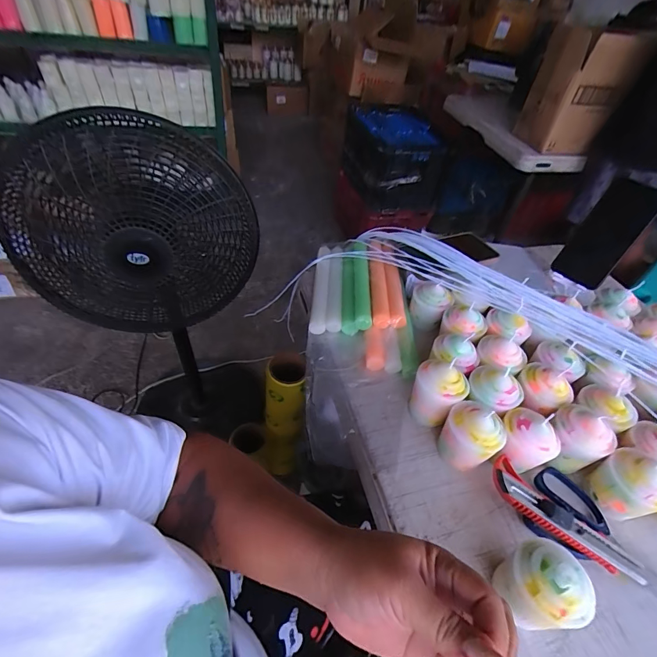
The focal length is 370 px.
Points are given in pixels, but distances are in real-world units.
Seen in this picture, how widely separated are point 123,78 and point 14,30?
1.173ft

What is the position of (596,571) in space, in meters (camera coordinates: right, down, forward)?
(0.248, 0.225, 0.340)

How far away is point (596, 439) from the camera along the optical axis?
0.365m

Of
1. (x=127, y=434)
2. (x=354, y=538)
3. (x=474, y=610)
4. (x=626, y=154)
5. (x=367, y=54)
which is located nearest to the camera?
(x=474, y=610)

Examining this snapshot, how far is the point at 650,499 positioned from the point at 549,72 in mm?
1190

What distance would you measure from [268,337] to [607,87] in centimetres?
130.9

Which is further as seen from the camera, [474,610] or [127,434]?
[127,434]

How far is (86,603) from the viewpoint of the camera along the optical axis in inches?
6.67

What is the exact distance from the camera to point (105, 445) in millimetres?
251

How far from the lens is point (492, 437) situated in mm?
359

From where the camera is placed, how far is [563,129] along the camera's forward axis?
1.091 m

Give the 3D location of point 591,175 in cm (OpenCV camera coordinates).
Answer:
(81.6, -47.6, 114.0)

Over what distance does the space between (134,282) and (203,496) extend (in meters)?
0.522

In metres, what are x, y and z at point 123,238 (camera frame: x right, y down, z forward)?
(-0.349, -0.154, 0.625)

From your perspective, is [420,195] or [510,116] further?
[420,195]

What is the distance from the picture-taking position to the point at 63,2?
132.7 centimetres

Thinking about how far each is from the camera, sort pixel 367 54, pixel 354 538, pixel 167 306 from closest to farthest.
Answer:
pixel 354 538 < pixel 167 306 < pixel 367 54

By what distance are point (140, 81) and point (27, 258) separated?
4.387ft

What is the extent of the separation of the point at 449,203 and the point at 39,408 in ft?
5.934

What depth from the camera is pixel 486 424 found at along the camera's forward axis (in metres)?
0.359

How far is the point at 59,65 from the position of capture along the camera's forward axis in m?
1.440

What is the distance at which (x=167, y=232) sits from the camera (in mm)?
645
